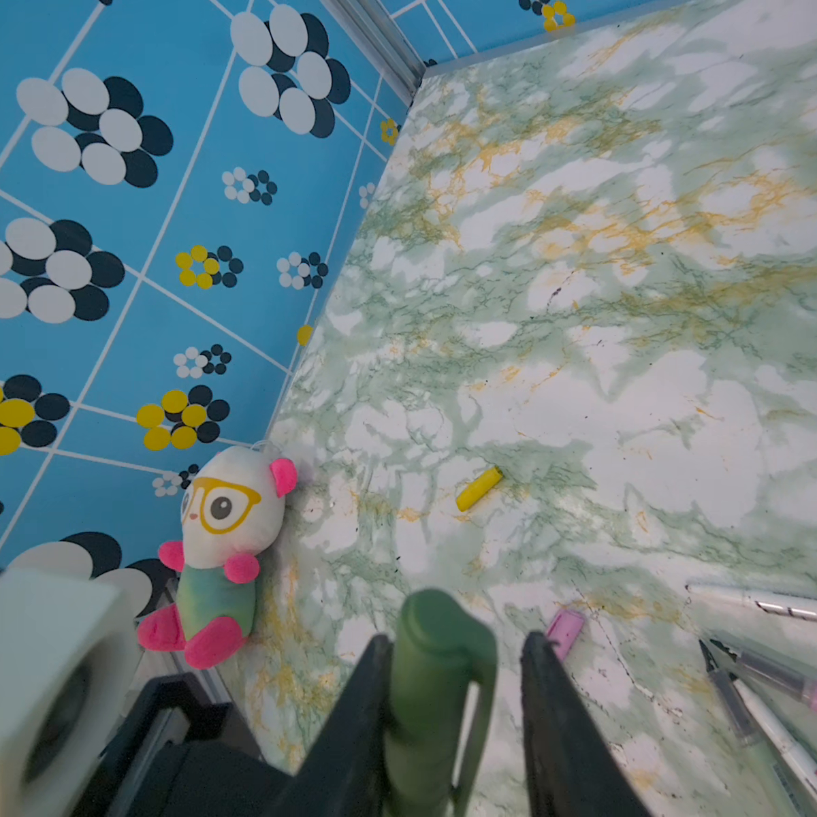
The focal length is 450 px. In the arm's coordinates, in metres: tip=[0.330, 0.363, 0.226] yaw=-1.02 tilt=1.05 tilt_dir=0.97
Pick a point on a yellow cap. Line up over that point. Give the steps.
Yellow cap: at (478, 487)
Spot straight below the gripper: (667, 647)
Offset right in the picture ≈ -0.109 m
Offset up in the picture ≈ 0.099 m
Picture right, in the arm's axes = (cos(yaw), sin(yaw)) = (cos(-1.02), sin(-1.02)) = (0.523, -0.852)
Picture up, in the arm's axes = (-sin(yaw), cos(yaw)) = (0.852, 0.523)
Move = offset right × picture right + offset up × picture up = -0.109 × (0.523, -0.852) + 0.099 × (0.852, 0.523) = (0.027, 0.145) m
Goal = tip + move = (0.330, 0.363) + (0.027, 0.145) = (0.357, 0.508) m
Length of the move = √(0.027² + 0.145²) = 0.147 m
Lined up before the move (within 0.02 m)? 0.147 ≥ 0.02, so no
